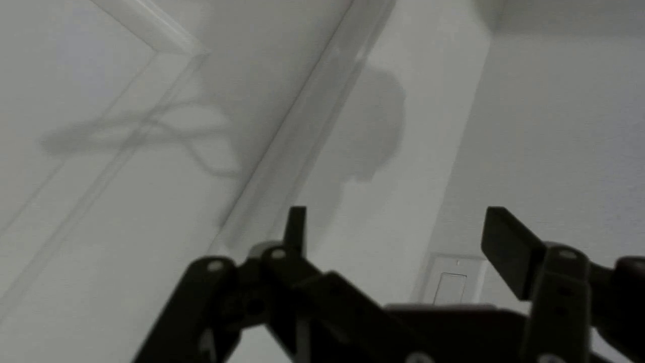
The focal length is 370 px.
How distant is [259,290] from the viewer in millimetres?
113

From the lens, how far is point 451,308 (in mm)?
97

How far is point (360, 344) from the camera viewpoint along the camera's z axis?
0.245ft

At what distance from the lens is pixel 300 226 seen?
139 millimetres

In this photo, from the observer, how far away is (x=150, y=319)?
0.37 metres

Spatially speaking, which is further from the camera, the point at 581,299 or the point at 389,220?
the point at 389,220

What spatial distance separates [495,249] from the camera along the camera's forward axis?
0.495 feet

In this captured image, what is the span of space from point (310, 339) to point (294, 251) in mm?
30

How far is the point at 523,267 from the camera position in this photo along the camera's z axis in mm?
130

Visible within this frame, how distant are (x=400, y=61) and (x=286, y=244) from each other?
17.56 inches

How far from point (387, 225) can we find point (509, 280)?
1.113 feet

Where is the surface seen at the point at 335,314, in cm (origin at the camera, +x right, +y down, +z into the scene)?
(0.3, 3.0, 8.5)

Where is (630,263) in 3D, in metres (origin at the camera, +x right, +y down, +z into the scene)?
(0.092, 0.024, 0.111)

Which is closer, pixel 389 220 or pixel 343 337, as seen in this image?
pixel 343 337

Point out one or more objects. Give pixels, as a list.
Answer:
- pale wall [564,125]
- white rectangular light switch [450,287]

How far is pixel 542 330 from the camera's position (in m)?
0.08
